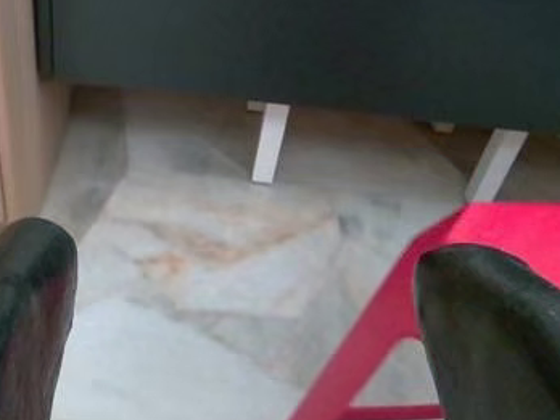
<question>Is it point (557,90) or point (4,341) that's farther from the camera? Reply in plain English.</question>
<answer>Of point (557,90) and point (4,341), the one farther from the camera is point (557,90).</answer>
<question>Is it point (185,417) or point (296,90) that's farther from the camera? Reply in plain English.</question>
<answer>Of point (185,417) and point (296,90), the one farther from the camera is point (296,90).</answer>
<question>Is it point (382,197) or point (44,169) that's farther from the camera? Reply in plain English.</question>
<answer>Of point (382,197) and point (44,169), the one farther from the camera is point (382,197).</answer>
